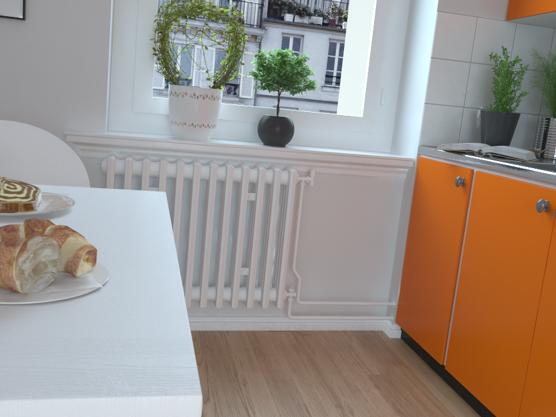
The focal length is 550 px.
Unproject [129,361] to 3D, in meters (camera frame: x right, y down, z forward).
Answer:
(-0.12, 0.12, 0.44)

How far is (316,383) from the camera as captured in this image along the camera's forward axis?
6.62 feet

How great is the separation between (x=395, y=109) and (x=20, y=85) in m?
1.60

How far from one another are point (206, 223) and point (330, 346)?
0.74 metres

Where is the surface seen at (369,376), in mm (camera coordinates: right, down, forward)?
(346, 634, 2116)

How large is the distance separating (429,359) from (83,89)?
172 centimetres

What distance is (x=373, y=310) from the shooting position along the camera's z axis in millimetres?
2562

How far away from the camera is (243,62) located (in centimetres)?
236

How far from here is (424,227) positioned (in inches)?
89.6

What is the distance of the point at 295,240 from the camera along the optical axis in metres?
2.33

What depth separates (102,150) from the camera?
83.9 inches

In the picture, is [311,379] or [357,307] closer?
[311,379]

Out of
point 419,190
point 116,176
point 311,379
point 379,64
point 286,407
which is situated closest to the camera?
point 286,407

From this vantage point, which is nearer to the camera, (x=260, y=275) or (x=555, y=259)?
(x=555, y=259)

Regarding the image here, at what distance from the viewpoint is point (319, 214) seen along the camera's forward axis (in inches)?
94.7

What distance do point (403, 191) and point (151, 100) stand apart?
3.81 feet

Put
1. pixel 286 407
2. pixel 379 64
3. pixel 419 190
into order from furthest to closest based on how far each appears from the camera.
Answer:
1. pixel 379 64
2. pixel 419 190
3. pixel 286 407

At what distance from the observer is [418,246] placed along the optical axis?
231cm

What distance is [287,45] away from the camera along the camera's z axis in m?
2.39

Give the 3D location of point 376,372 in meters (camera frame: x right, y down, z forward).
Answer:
(0.38, 0.63, 2.15)

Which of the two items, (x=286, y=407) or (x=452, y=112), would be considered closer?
(x=286, y=407)

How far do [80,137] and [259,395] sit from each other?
114 centimetres

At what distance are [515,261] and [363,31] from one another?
125cm
